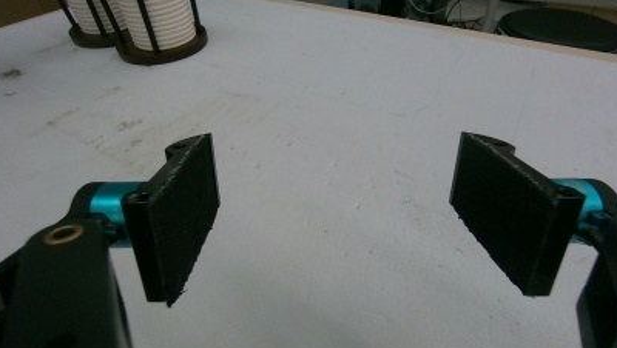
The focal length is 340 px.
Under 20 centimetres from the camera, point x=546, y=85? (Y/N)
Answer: N
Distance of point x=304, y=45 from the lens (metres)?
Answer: Roughly 0.396 metres
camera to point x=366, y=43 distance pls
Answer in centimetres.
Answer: Roughly 39.1 centimetres
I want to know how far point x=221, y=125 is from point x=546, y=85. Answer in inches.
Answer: Roughly 11.8 inches
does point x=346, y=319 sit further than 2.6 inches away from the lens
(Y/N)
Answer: Y
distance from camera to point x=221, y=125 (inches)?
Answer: Roughly 11.2 inches
